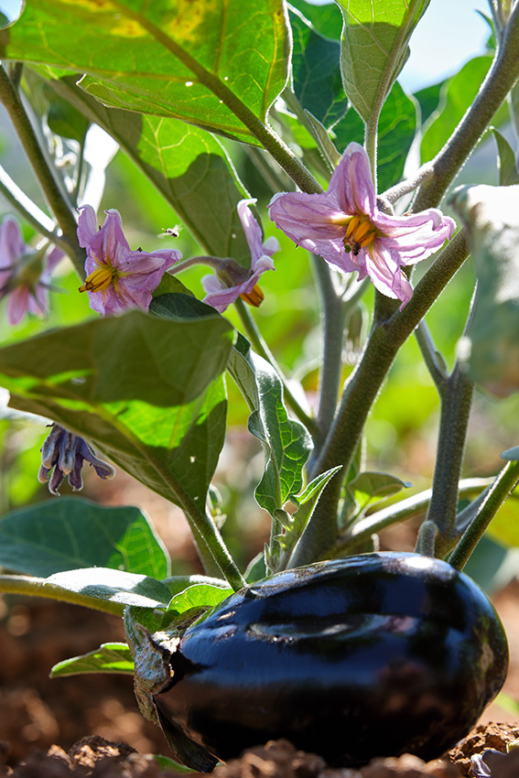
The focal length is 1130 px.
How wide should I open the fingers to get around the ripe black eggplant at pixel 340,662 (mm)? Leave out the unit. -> 85
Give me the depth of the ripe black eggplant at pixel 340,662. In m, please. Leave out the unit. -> 0.467
